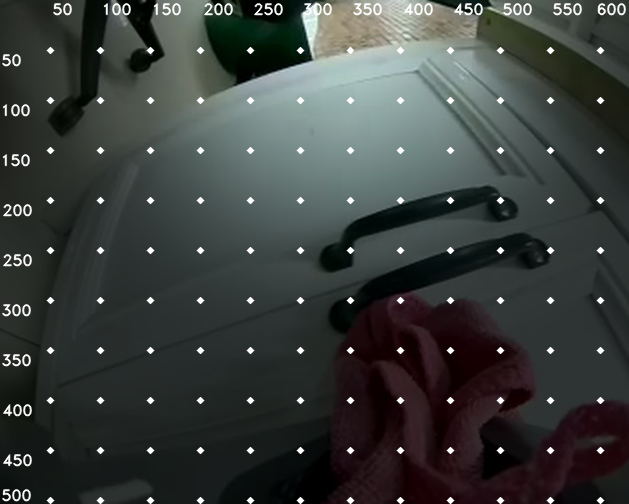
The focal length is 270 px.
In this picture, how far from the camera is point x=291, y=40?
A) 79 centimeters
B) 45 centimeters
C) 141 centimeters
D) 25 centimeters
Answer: C
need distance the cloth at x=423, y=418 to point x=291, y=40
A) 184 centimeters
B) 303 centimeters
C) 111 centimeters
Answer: A
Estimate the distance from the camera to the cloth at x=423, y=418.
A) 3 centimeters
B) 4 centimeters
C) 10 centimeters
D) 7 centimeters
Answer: D
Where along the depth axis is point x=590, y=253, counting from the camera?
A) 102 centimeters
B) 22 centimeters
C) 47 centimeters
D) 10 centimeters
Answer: D
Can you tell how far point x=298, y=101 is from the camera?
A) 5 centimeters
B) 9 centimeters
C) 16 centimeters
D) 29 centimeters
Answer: D
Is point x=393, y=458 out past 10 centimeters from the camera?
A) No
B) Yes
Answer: A
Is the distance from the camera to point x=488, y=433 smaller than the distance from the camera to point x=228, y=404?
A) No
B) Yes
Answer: B
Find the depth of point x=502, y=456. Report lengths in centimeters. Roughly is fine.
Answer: 5 centimeters
